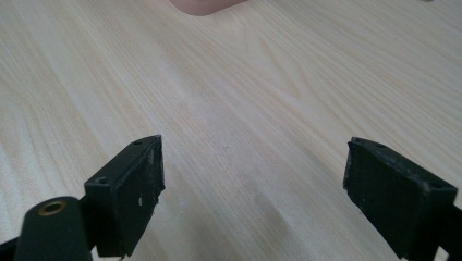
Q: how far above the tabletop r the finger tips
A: Approximately 3.5 cm.
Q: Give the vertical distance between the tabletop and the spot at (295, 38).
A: Approximately 0.0 cm.
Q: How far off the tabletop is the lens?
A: Approximately 13.4 cm.
